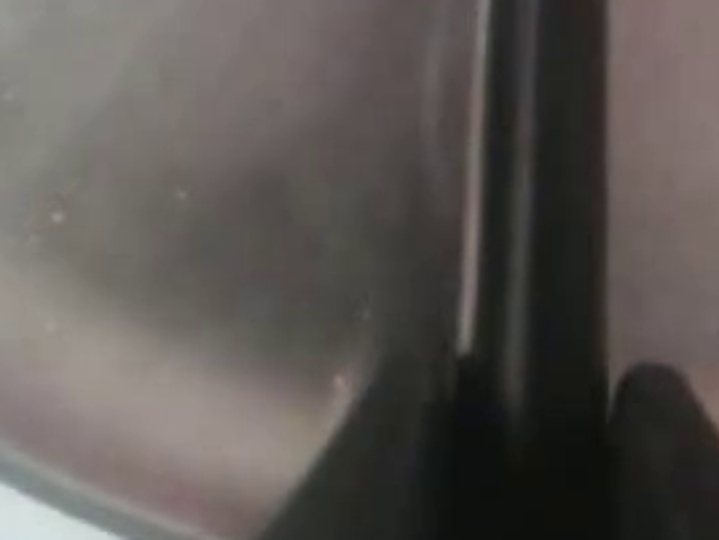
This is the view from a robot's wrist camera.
**Question:** Depth of the black knife located at x=545, y=100 from the viewer? Use metres. Digits only.
**Answer:** 0.114

**Question:** Depth of the spot at pixel x=285, y=63 from the viewer? Use metres. Digits only.
**Answer:** 0.149

**Question:** Depth of the spot at pixel x=253, y=71 from the viewer? Use metres. Digits only.
**Answer:** 0.150

**Question:** Depth of the spot at pixel x=154, y=466 from the viewer? Use metres. Digits only.
**Answer:** 0.150

**Question:** Depth of the spot at pixel x=143, y=278 from the viewer? Use metres. Digits only.
**Answer:** 0.153

**Question:** Depth of the spot at pixel x=664, y=283 from the viewer? Use metres. Digits only.
**Answer:** 0.151

**Question:** The spot at pixel x=570, y=57 is how far from the camera? Use metres. Digits only.
**Answer:** 0.115

